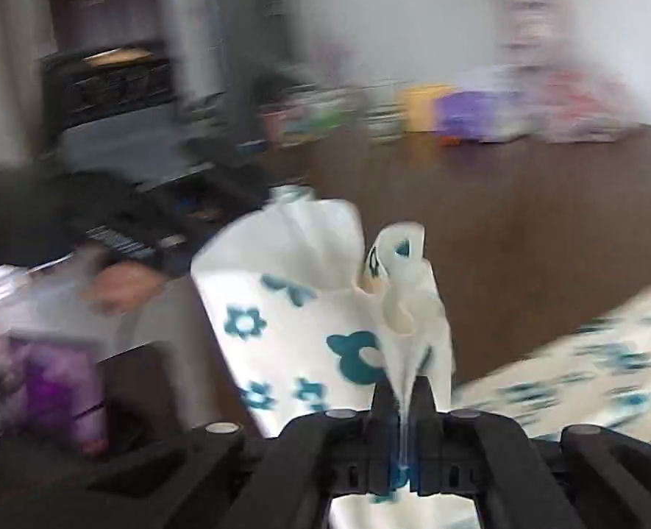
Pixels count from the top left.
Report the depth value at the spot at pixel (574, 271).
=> about 0.447 m
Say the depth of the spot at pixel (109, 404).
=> about 0.839 m
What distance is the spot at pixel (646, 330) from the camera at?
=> about 0.305 m
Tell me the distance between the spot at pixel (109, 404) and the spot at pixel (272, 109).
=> about 2.387 m
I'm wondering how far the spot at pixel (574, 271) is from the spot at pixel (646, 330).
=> about 0.147 m
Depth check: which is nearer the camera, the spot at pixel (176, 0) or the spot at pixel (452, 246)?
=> the spot at pixel (452, 246)
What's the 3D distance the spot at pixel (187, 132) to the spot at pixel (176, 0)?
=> about 4.248 m
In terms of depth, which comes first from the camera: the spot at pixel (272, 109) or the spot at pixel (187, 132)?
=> the spot at pixel (187, 132)
